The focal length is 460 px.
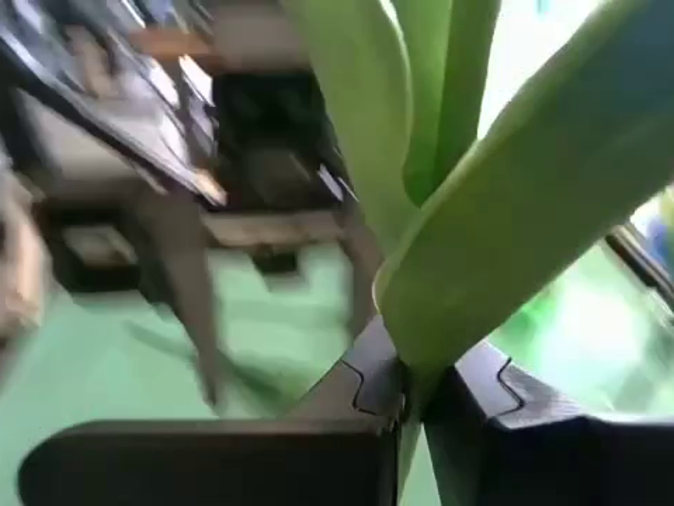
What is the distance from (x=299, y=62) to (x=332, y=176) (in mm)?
49

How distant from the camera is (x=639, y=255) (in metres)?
0.571

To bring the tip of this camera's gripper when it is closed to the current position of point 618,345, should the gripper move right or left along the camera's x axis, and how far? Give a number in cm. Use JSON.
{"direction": "right", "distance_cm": 29.1}

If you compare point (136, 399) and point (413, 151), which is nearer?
point (413, 151)

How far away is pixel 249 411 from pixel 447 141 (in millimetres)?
394

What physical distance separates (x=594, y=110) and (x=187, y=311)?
5.66 inches

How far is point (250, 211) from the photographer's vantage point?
0.201m

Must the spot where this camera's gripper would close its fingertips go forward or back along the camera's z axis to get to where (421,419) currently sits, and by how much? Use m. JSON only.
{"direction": "back", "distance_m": 0.021}

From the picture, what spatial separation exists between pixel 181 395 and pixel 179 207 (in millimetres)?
309

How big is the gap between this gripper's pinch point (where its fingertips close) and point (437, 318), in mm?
36

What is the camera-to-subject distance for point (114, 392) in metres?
0.440

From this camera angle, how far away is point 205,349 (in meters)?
0.156

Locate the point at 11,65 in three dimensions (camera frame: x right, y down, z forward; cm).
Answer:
(-32.2, -18.7, 47.7)

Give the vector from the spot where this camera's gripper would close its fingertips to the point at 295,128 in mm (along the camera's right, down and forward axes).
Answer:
(-37, -70, 85)

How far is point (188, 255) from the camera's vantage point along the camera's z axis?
0.568 ft

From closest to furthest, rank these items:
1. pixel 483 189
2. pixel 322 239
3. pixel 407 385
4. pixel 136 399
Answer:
pixel 483 189
pixel 407 385
pixel 322 239
pixel 136 399

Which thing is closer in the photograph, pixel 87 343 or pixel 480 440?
pixel 480 440

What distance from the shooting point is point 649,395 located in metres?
0.424

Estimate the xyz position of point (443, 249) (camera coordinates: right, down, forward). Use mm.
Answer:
(16, -1, 66)

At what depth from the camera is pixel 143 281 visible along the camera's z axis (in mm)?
190

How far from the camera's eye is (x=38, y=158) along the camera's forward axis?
1.769 ft

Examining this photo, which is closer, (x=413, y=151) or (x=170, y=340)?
(x=413, y=151)

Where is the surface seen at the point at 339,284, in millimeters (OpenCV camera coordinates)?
(4, 38, 547)

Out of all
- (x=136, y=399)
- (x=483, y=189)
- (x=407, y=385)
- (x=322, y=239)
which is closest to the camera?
(x=483, y=189)

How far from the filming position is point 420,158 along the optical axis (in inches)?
3.03
